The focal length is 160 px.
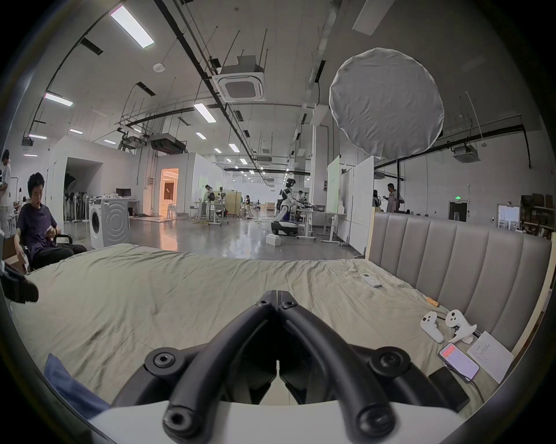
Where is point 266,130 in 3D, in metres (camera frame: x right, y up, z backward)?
(-0.559, 4.282, -6.867)

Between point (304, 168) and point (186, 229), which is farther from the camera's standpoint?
point (304, 168)

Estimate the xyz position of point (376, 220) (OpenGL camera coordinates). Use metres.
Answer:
(0.664, 0.010, -0.985)

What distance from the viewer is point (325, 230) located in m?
4.937

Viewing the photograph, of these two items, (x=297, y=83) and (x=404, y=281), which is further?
(x=297, y=83)

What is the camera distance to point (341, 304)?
54.0 cm

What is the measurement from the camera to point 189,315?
16.11 inches

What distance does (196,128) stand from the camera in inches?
242.33

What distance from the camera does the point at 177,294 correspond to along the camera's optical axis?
0.509 m

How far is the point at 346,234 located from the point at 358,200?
92.1 cm

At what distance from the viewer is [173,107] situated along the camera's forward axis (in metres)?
4.308

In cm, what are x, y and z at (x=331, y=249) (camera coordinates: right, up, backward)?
(108.6, -55.4, -322.2)

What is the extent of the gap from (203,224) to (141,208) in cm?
342.1

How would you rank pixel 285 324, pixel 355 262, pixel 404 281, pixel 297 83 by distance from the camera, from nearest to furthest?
pixel 285 324, pixel 404 281, pixel 355 262, pixel 297 83

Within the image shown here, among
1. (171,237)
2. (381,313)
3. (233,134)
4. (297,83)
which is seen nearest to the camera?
(381,313)

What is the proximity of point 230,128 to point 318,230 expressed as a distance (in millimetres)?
5578

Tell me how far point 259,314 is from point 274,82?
624.2 centimetres

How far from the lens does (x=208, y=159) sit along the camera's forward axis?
24.173 ft

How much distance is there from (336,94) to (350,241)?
118.37 inches

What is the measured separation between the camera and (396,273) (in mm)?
731

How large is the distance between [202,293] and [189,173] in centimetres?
723.4

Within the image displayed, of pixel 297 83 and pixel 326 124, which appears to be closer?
pixel 297 83

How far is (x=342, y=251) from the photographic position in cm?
313.0
